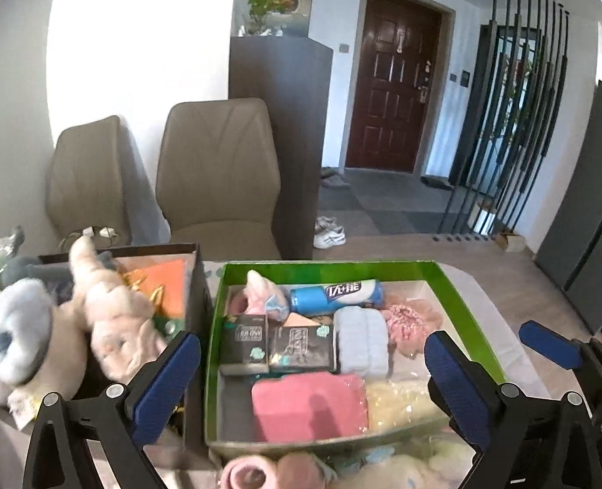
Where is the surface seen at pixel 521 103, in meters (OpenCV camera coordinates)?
(1.530, -1.025, 1.222)

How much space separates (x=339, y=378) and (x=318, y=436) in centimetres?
5.7

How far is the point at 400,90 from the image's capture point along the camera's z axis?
2.35 metres

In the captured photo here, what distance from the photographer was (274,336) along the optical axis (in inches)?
9.97

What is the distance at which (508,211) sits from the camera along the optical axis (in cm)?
182.5

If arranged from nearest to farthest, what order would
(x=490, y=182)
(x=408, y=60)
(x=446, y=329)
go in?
(x=446, y=329)
(x=490, y=182)
(x=408, y=60)

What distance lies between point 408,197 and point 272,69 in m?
1.89

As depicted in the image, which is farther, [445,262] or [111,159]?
[445,262]

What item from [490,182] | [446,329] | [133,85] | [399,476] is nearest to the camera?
[399,476]

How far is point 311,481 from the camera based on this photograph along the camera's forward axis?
0.432 feet

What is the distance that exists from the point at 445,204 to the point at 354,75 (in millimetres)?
1508

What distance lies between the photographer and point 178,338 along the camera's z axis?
95mm

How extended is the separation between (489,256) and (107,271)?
2209mm

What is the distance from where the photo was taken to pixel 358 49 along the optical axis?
195.9cm

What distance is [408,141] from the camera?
271.4 cm

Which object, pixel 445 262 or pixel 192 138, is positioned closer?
pixel 192 138

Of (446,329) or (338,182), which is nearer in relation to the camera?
(446,329)

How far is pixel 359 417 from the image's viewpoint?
18.7 cm

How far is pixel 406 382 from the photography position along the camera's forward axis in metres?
0.20

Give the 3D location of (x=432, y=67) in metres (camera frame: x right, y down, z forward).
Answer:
(1.384, -1.936, 2.194)

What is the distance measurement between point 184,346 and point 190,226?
982mm

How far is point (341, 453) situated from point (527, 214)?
2.53 m

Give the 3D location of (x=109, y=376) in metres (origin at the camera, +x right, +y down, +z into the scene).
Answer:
(-0.134, 0.089, 0.135)
